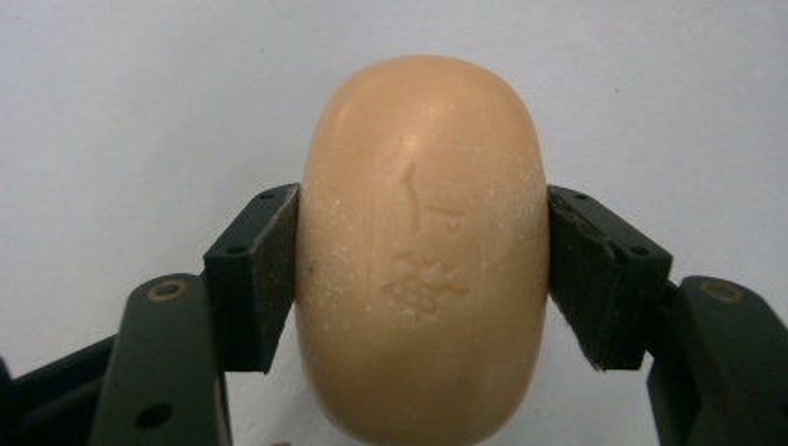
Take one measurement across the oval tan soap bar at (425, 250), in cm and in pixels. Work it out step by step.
Actual size ≈ 5.3 cm
Opposite edges: (298, 250), (547, 250)
Size in pixels = 547 - 298 = 249 px
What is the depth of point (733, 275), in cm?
15.3
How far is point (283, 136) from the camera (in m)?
0.161
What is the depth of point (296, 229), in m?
0.091
